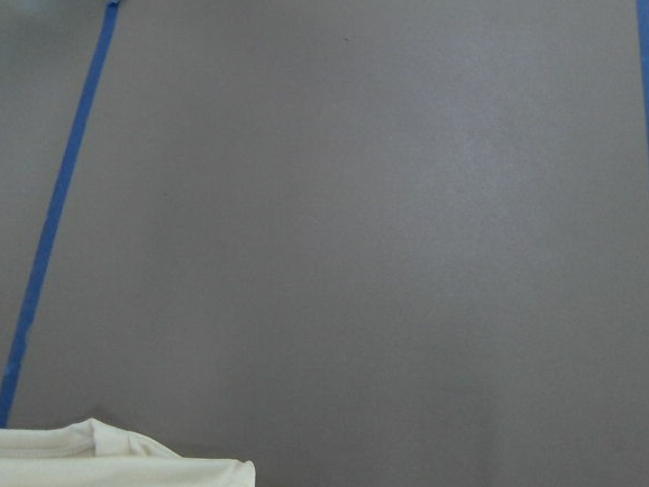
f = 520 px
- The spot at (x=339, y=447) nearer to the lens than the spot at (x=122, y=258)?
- yes
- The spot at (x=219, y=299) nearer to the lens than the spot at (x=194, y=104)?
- yes
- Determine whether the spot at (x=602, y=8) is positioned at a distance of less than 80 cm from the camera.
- yes
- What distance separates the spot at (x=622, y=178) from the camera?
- ~33.9 cm
